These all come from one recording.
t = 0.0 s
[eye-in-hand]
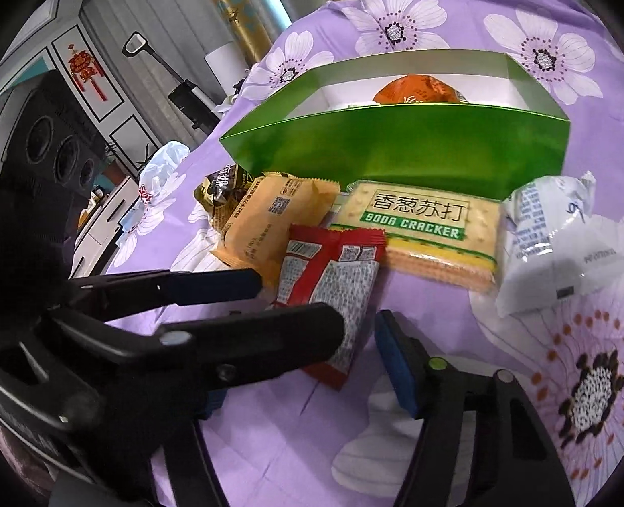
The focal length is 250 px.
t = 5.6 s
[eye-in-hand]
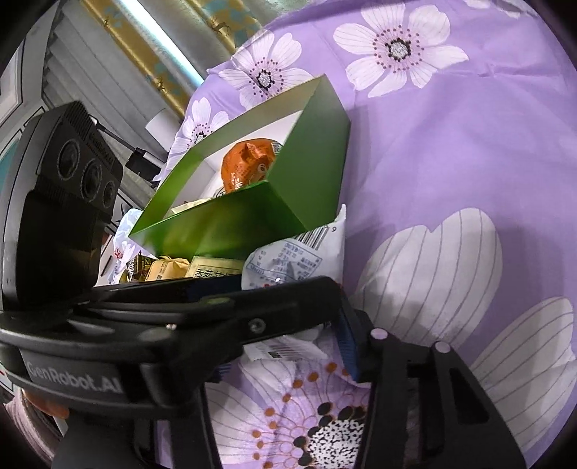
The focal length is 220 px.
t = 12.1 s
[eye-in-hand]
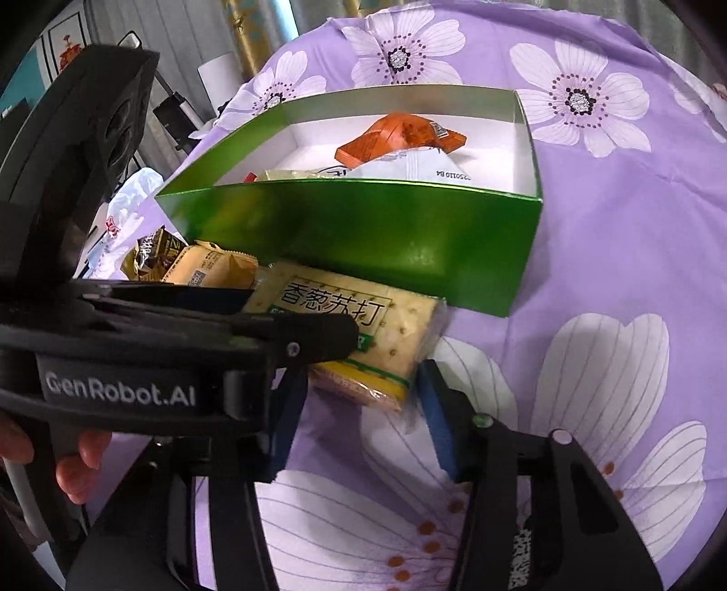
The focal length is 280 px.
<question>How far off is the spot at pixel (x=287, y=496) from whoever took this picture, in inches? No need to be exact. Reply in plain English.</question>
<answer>Roughly 4 inches.</answer>
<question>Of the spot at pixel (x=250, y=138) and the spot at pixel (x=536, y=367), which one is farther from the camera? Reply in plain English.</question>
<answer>Farther: the spot at pixel (x=250, y=138)</answer>
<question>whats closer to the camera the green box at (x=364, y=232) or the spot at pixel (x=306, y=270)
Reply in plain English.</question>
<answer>The green box at (x=364, y=232) is closer.</answer>
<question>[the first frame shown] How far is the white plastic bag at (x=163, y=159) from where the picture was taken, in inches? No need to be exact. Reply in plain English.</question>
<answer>Around 26 inches.</answer>
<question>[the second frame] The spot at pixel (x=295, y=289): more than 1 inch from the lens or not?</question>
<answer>Yep.</answer>
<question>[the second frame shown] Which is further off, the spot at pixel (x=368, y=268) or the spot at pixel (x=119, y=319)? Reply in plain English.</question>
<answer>The spot at pixel (x=368, y=268).</answer>
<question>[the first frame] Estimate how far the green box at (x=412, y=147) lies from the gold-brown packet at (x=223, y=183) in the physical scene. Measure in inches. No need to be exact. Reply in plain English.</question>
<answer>6 inches</answer>
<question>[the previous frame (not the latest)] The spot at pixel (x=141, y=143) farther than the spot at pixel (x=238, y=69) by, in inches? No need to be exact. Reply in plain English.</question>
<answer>Just about 35 inches.</answer>
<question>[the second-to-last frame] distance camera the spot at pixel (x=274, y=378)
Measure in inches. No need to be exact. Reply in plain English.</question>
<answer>Estimated at 4 inches.</answer>
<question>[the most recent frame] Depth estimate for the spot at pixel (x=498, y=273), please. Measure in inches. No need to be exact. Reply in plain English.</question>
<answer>Estimated at 4 inches.</answer>
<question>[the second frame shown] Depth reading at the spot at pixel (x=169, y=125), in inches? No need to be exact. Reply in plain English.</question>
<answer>The spot at pixel (x=169, y=125) sits about 38 inches away.</answer>
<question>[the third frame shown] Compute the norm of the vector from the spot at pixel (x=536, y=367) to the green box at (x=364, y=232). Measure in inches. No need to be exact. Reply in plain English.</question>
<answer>About 4 inches, straight-line.</answer>
